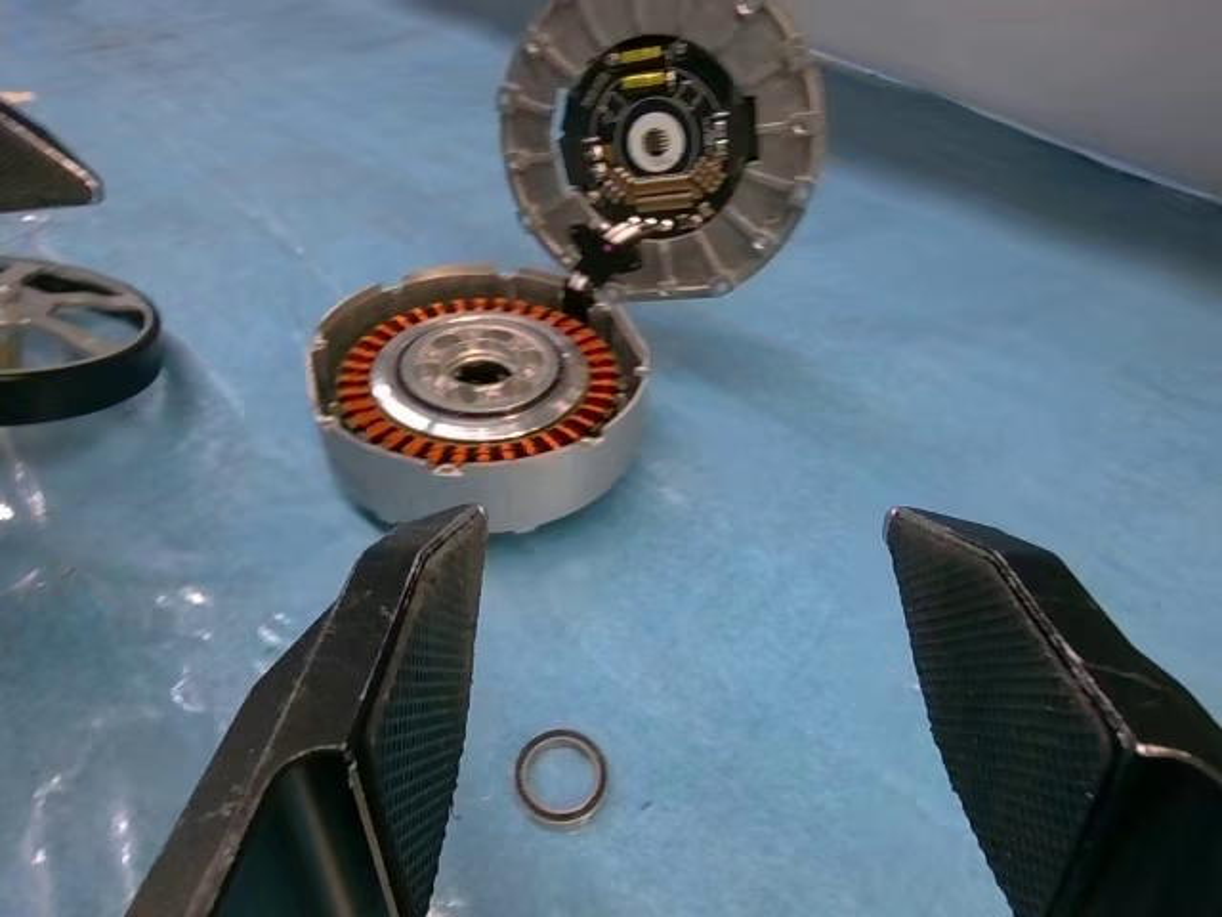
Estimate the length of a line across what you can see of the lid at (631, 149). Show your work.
Actual size ≈ 9.1 cm
Edge pixels: (503, 149), (821, 149)
Apparent size = 821 - 503 = 318 px
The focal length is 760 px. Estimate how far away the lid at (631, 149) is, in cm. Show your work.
Depth = focal length * actual size / apparent size = 760 * 9.1 / 318 = 21.7 cm
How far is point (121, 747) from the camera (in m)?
0.156
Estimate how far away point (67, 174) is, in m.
0.171
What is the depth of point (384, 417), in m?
0.196
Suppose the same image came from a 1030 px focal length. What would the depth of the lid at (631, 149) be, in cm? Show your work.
Depth = focal length * actual size / apparent size = 1030 * 9.1 / 318 = 29.5 cm
